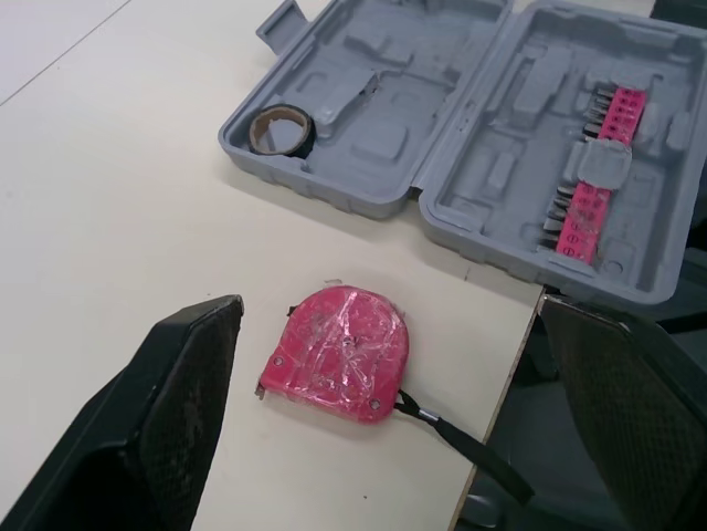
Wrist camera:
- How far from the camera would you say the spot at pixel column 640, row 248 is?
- 21.2 centimeters.
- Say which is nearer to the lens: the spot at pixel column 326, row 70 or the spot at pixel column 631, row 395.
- The spot at pixel column 631, row 395.
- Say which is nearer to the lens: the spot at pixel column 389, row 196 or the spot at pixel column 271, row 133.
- The spot at pixel column 389, row 196.
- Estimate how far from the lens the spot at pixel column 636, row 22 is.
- 26.8 centimeters.
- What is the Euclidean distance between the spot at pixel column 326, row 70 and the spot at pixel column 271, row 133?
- 6.2 centimeters.
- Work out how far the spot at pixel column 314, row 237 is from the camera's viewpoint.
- 23.5 centimeters.
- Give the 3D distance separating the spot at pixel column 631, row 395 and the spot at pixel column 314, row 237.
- 18.3 centimeters.
